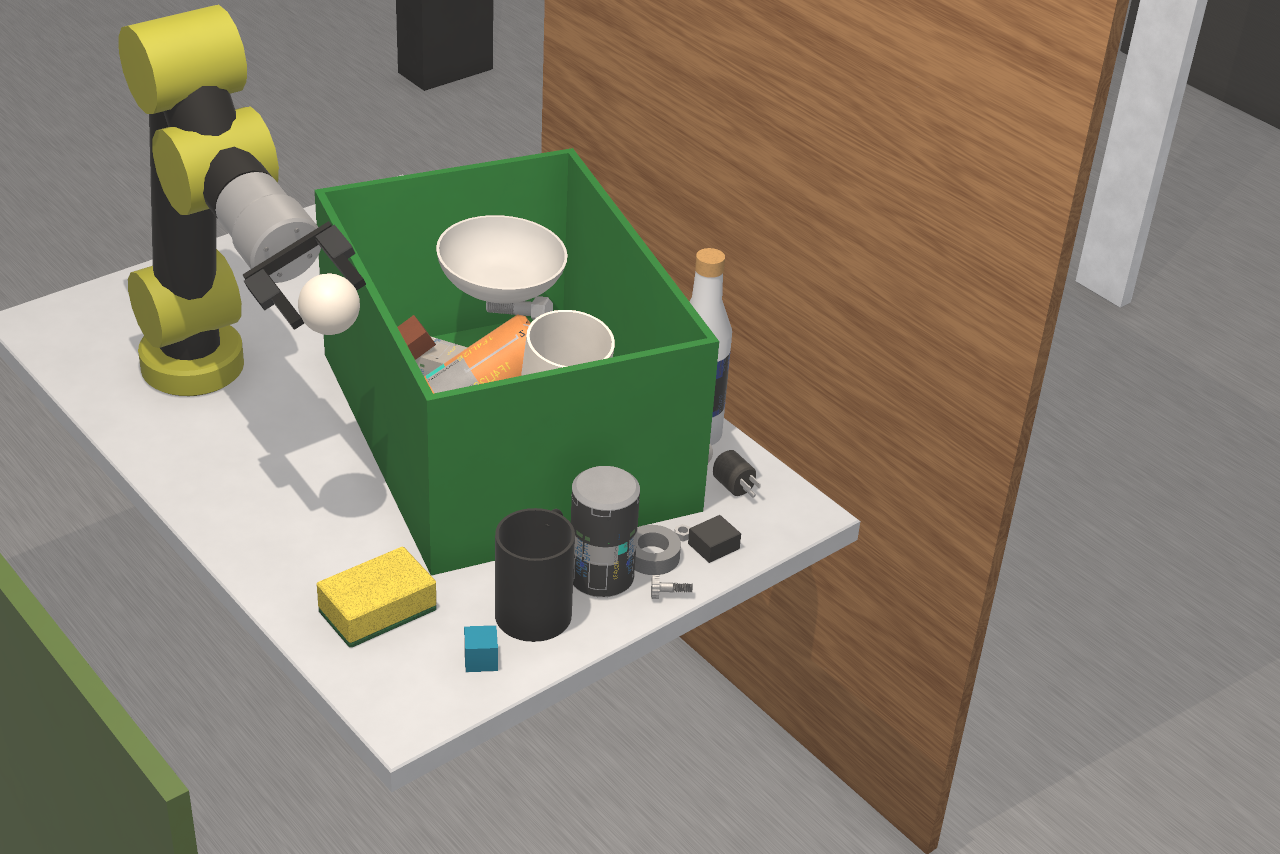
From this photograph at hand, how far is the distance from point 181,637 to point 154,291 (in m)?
0.911

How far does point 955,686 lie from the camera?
2.360 metres

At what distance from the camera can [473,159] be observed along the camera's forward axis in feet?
12.954

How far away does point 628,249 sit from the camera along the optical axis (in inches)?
79.28

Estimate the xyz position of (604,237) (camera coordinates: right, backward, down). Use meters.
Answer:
(-0.039, -2.076, -0.209)

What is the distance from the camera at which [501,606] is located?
1814 mm

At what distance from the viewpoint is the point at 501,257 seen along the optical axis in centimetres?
209.4

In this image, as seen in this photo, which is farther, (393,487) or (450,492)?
(393,487)

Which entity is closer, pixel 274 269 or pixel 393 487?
pixel 274 269

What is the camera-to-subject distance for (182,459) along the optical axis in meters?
2.012

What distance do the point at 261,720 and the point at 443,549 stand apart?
919mm

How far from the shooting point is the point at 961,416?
2.168m

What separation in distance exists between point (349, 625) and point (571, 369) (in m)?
0.321

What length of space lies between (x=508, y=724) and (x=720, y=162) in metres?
0.874

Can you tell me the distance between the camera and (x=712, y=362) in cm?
186.7

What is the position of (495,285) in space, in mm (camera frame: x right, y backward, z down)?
(-158, -2056, -154)

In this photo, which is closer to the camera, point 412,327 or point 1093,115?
point 1093,115
